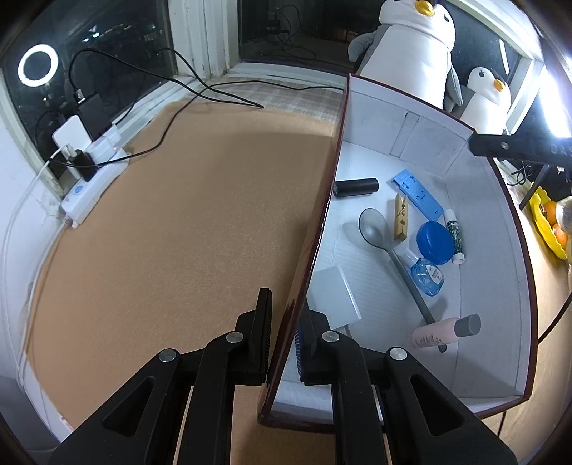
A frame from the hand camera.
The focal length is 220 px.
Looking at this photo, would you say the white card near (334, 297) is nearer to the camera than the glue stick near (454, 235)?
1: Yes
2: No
1

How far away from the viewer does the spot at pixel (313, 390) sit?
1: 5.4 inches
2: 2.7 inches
1

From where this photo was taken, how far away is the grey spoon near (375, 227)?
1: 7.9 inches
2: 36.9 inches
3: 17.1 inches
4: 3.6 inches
1

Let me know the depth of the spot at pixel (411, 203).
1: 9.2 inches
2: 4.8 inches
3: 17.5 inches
1

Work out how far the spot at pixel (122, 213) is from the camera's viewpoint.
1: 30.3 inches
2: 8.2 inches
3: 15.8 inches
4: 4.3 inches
2

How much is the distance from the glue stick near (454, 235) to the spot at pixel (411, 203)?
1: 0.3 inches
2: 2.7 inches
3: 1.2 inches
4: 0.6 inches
2

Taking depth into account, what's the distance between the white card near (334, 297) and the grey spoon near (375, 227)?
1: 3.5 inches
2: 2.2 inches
1

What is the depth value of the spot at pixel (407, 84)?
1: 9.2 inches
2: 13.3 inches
1

